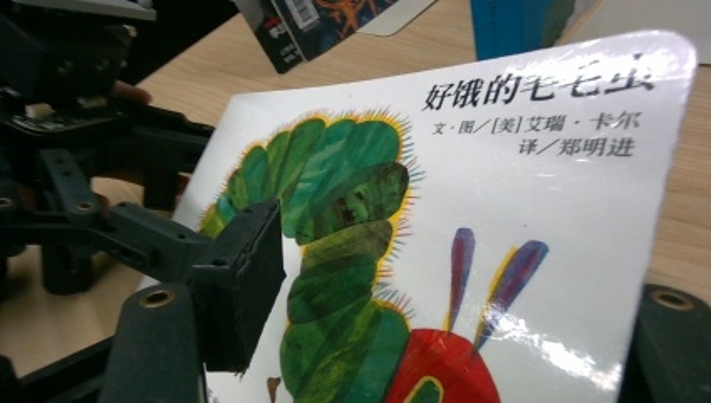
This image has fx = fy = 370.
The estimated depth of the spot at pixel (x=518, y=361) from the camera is 7.7 cm.
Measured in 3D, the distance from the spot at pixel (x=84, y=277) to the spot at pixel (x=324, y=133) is 19.5 cm.
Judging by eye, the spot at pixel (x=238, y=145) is 17.7 cm from the camera.
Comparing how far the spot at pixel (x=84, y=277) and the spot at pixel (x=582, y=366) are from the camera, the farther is the spot at pixel (x=84, y=277).
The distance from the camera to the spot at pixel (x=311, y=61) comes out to 32.0 cm.
